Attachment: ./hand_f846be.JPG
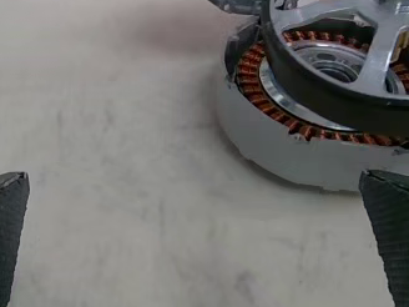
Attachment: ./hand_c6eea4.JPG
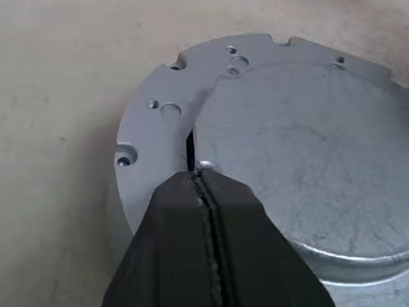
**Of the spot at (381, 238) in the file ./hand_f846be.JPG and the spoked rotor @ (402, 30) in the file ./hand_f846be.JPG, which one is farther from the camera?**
spoked rotor @ (402, 30) in the file ./hand_f846be.JPG

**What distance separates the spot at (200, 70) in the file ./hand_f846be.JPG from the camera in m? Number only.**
0.215

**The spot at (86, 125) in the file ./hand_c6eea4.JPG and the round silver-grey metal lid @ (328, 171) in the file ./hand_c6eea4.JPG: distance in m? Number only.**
0.076

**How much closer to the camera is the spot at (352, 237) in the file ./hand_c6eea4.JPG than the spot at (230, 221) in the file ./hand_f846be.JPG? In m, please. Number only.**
0.058

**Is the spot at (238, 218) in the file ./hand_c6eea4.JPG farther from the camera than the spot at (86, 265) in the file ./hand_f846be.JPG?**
nope

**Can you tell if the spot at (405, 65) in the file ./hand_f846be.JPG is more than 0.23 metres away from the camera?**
nope

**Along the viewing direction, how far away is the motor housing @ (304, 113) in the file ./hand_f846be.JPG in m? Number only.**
0.161

